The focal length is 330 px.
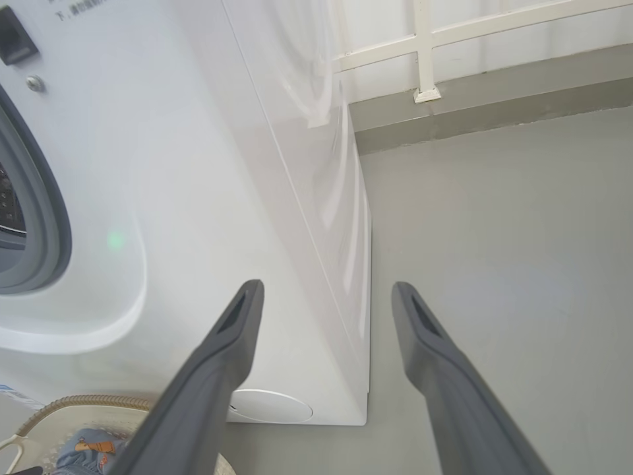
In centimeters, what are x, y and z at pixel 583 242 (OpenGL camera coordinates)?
(43.5, -0.8, -51.5)

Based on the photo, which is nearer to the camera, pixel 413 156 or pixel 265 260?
pixel 265 260

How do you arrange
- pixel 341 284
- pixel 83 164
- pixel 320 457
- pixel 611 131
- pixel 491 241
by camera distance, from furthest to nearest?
1. pixel 611 131
2. pixel 491 241
3. pixel 320 457
4. pixel 341 284
5. pixel 83 164

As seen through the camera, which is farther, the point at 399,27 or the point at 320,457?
the point at 399,27

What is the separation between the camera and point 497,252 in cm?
55.0

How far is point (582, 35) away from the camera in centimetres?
82.3

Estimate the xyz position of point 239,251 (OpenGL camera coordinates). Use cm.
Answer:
(-4.5, -0.8, -18.6)

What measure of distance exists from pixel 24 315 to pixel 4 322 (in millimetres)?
44

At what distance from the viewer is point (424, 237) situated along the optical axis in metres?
0.624

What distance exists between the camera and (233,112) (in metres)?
0.151

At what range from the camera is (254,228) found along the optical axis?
0.172 m

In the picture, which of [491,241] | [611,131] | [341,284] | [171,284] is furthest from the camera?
[611,131]

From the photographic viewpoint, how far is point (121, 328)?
28.2cm

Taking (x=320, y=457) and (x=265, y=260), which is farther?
(x=320, y=457)

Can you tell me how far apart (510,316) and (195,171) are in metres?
0.475

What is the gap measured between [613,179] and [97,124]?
813 mm

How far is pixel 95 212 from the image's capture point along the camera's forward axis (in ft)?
0.669

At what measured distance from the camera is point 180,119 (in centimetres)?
13.4

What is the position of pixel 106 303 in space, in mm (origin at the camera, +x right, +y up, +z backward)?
(-186, -59, -282)

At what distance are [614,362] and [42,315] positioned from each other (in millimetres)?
641

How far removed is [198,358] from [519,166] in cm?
82.4

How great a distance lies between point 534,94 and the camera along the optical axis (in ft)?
2.637

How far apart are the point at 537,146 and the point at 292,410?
793mm
